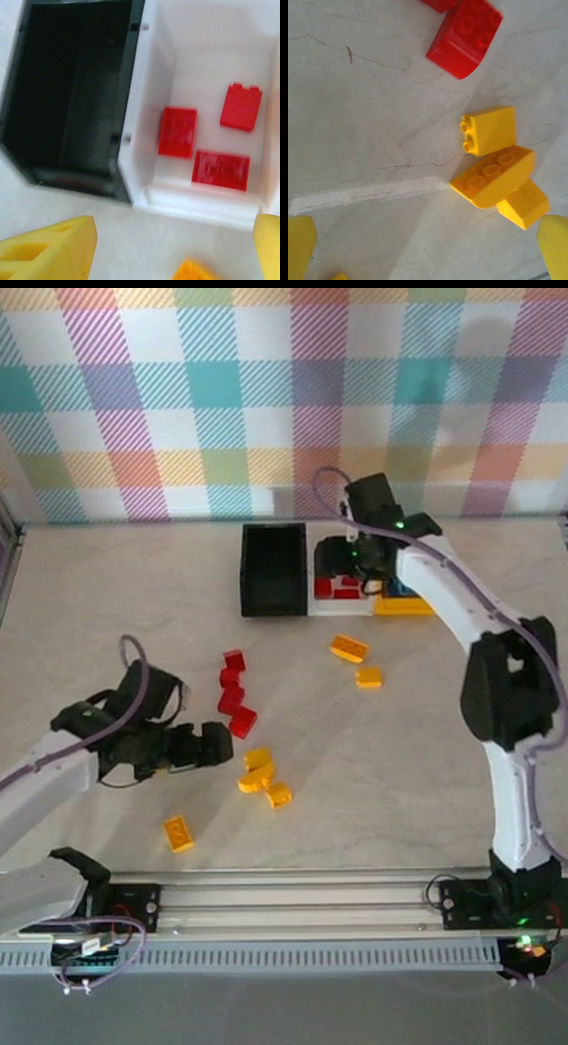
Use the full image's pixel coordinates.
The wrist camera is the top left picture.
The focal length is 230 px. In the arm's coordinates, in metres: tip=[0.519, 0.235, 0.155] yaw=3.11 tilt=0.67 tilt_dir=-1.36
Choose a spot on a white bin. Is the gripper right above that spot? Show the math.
White bin: pixel (161, 192)
Spot straight below the gripper: (196, 205)
Error right in the image ≈ -0.028 m
Error up in the image ≈ 0.010 m
Image right, in the arm's axes = (cos(yaw), sin(yaw)) = (cos(3.11), sin(3.11)) = (-1.000, 0.032)
Image up, in the arm's axes = (-sin(yaw), cos(yaw)) = (-0.032, -1.000)
Move = error right × image right + error up × image up = -0.028 × (-1.000, 0.032) + 0.010 × (-0.032, -1.000) = (0.028, -0.011) m
Target = tip + move = (0.519, 0.235) + (0.028, -0.011) = (0.547, 0.224) m
Distance to move = √(0.028² + (-0.011)²) = 0.030 m
Lined up (within 0.02 m)? 0.030 ≥ 0.02, so no
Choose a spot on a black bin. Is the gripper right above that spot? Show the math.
Black bin: pixel (62, 99)
Spot straight below the gripper: (196, 205)
Error right in the image ≈ -0.152 m
Error up in the image ≈ 0.113 m
Image right, in the arm's axes = (cos(yaw), sin(yaw)) = (cos(3.11), sin(3.11)) = (-1.000, 0.032)
Image up, in the arm's axes = (-sin(yaw), cos(yaw)) = (-0.032, -1.000)
Move = error right × image right + error up × image up = -0.152 × (-1.000, 0.032) + 0.113 × (-0.032, -1.000) = (0.148, -0.118) m
Target = tip + move = (0.519, 0.235) + (0.148, -0.118) = (0.667, 0.117) m
Distance to move = √(0.148² + (-0.118)²) = 0.189 m
Lined up (within 0.02 m)? 0.189 ≥ 0.02, so no
